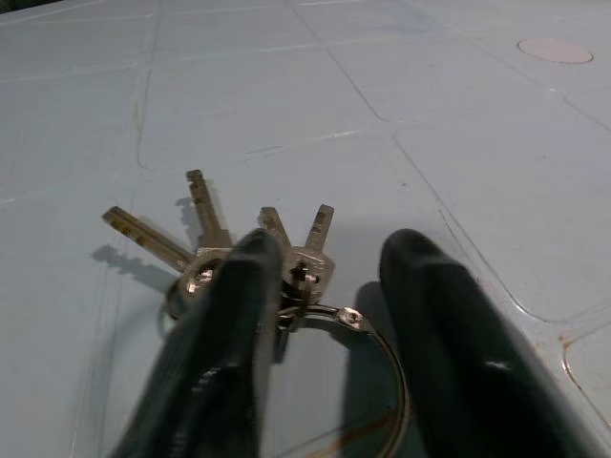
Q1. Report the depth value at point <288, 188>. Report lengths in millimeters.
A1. ~146 mm

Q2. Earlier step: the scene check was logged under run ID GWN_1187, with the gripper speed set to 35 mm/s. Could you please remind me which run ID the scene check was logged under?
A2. Run ID GWN_1187

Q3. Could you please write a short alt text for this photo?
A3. A bunch of metal keys on a ring lies on a pale surface, beyond two dark gripper fingers.

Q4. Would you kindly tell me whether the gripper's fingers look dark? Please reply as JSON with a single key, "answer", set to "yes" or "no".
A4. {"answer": "yes"}

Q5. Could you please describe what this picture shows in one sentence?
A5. Two blurry dark gripper fingers are in front of several metal keys on a large ring, which rest on a pale grey surface marked with lines and a few brownish streaks.

